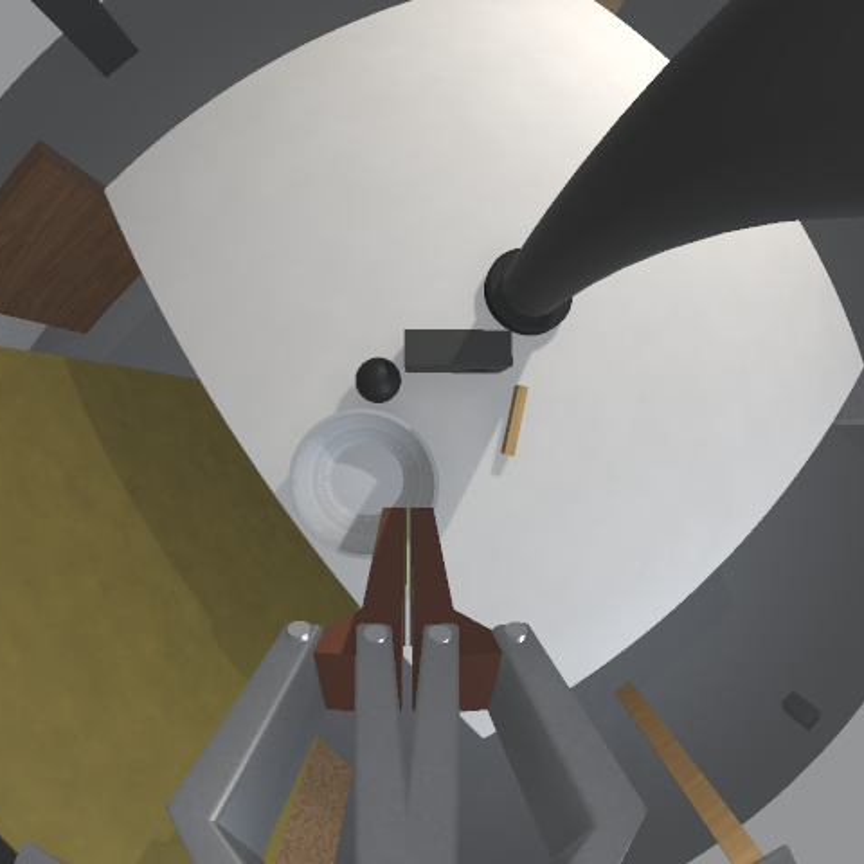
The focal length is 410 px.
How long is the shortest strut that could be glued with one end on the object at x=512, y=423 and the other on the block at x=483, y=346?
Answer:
approximately 2.0 cm
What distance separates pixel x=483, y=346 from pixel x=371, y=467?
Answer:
approximately 15.7 cm
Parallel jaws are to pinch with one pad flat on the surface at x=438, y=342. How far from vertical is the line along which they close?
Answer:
approximately 0°
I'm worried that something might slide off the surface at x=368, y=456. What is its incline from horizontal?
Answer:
approximately 0°
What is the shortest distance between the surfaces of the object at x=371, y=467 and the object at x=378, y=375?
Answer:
approximately 1.2 cm
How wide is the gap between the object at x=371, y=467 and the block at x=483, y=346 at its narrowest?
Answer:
approximately 4.3 cm
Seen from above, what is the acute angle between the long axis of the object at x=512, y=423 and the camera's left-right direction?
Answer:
approximately 78°
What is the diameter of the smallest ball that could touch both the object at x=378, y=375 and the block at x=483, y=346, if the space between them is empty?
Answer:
approximately 0.6 cm
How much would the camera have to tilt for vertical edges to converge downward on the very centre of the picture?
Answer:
approximately 3°
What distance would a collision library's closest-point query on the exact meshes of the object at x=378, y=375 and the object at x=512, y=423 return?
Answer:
approximately 11.0 cm
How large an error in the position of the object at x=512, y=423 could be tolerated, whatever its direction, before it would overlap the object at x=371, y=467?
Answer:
approximately 7.1 cm
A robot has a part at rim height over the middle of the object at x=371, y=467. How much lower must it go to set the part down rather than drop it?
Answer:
approximately 3.7 cm
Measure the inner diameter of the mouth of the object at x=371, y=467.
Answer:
approximately 12.9 cm
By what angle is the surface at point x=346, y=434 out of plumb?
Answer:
approximately 42°
